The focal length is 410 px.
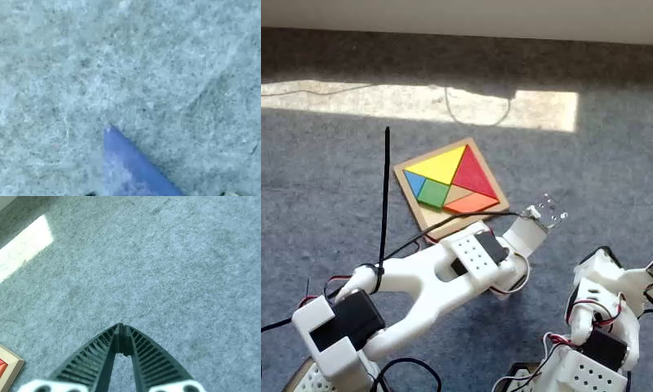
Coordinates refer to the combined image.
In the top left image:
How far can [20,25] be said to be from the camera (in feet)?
0.385

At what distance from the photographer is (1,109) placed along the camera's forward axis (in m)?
0.119

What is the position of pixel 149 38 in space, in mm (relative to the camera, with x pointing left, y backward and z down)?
(-5, -117, -16)

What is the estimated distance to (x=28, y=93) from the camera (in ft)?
0.389

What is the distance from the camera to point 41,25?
117 millimetres

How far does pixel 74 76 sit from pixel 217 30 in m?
0.042

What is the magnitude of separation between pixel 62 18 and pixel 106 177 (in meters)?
0.046

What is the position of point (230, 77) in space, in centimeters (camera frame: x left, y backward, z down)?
(-2.8, -11.7, -0.6)

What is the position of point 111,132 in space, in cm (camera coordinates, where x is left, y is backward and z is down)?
(0.6, -11.8, 1.0)

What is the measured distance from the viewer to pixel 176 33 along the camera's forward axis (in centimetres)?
11.7

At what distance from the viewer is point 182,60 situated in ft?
0.384

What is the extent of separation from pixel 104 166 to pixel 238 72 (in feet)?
0.152

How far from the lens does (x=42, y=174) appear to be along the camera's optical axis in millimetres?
120

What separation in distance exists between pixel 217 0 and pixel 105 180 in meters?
0.059

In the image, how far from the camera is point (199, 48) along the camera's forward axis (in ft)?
0.383

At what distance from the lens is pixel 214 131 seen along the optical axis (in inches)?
4.64

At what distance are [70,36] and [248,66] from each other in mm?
50
